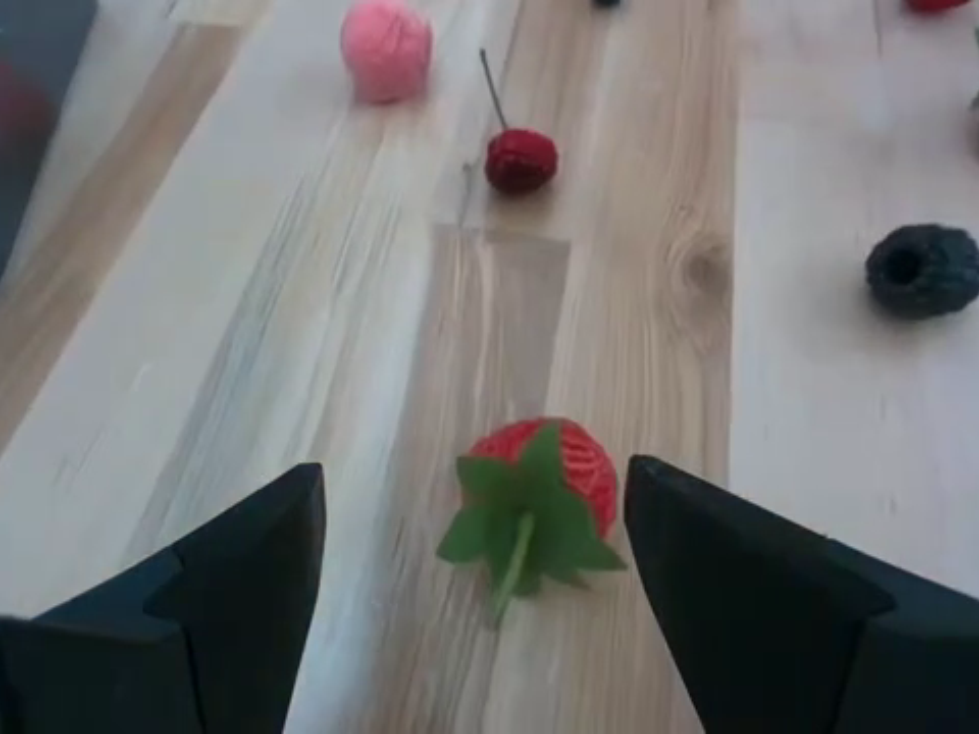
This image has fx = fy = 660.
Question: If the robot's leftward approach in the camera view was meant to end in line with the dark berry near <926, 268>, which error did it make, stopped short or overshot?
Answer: overshot

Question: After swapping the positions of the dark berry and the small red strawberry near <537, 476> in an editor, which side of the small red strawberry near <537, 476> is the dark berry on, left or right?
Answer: left

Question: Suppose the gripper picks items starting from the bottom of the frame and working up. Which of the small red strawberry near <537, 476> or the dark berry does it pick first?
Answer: the small red strawberry

